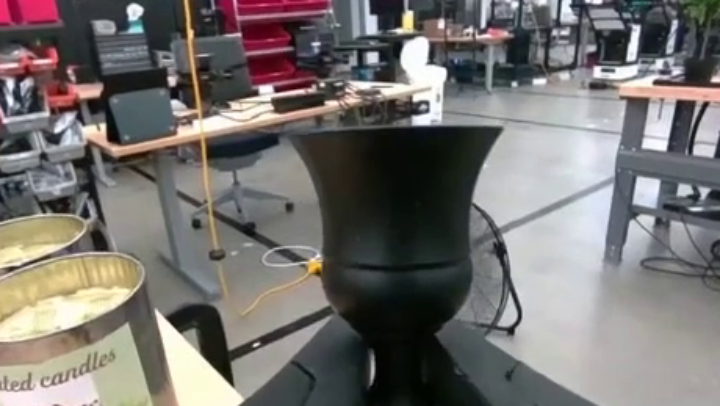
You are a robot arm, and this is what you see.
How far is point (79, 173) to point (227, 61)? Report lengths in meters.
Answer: 1.35
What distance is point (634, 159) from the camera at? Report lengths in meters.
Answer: 2.24
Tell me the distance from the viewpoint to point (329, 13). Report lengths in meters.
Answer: 5.34
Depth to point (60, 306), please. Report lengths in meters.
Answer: 0.23
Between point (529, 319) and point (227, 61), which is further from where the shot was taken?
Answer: point (227, 61)
